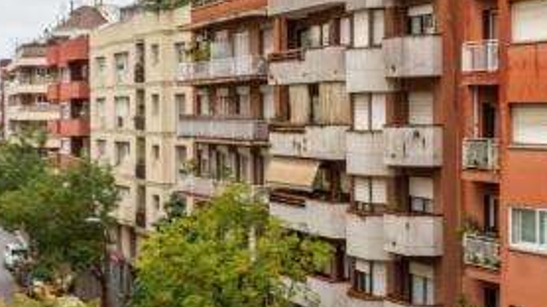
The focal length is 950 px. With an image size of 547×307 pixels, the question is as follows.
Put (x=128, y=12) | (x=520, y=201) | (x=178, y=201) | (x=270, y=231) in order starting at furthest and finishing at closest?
(x=128, y=12), (x=178, y=201), (x=270, y=231), (x=520, y=201)

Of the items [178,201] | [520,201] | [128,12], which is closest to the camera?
[520,201]

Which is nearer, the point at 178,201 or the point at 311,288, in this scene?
the point at 311,288

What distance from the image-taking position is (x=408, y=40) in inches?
1051

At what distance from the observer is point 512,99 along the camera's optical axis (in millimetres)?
22629

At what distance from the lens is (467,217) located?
25211 mm

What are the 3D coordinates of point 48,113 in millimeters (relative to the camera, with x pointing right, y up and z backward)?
(-18475, 3362, -81205)

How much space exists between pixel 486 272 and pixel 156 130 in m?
30.4

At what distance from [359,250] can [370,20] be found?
705 cm

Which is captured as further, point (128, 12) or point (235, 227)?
point (128, 12)

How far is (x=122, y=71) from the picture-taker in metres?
56.3

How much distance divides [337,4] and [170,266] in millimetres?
10061

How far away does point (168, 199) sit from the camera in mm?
49287

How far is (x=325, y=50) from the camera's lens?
31.7m

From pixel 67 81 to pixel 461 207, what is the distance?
45863 mm

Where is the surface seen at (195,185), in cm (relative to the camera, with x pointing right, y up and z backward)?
(-349, -147, -4404)

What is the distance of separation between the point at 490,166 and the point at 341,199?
29.0ft

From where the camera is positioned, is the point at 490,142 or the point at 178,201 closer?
the point at 490,142

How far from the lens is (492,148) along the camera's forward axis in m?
23.8

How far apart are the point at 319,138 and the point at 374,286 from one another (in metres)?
5.44

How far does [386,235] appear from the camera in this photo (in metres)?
27.8

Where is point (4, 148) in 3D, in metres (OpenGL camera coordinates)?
(-18.18, 0.36, -67.41)

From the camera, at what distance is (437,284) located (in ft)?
88.7
